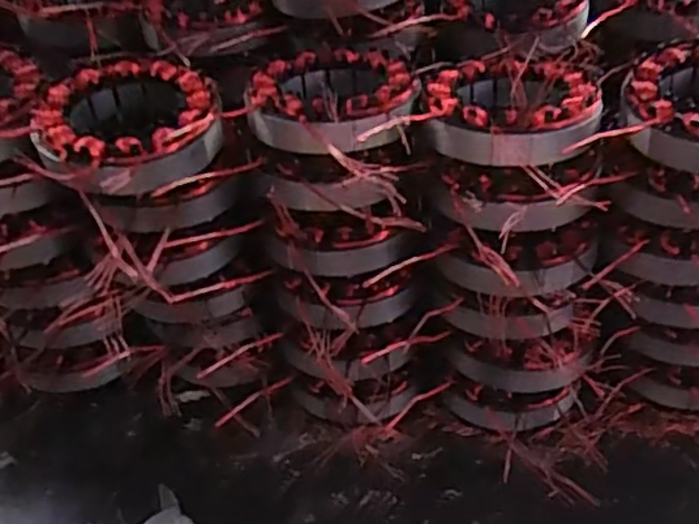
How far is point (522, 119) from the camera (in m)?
0.349
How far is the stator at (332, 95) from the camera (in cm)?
37.0
